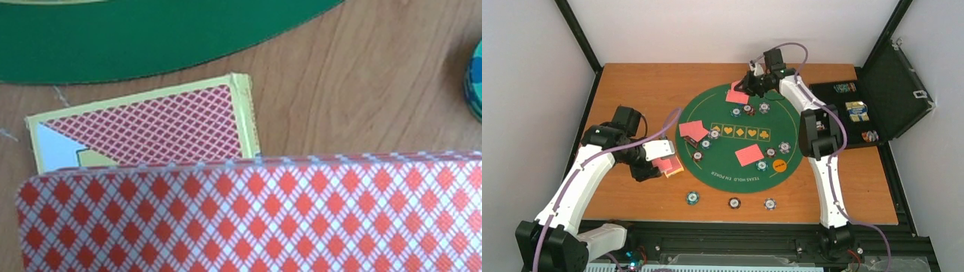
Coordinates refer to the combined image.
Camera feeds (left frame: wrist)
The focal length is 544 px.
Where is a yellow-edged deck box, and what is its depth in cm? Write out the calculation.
Position in the image: (141, 131)
Edges: (32, 144), (254, 114)
Apparent size = sqrt((254 - 32)^2 + (144 - 114)^2) = 224 px
True size ≈ 9.3 cm
Distance from the camera = focal length * true size / apparent size = 544 * 9.3 / 224 = 22.6 cm
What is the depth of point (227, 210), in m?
0.066
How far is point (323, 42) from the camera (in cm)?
23.1
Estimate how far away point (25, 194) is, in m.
0.065
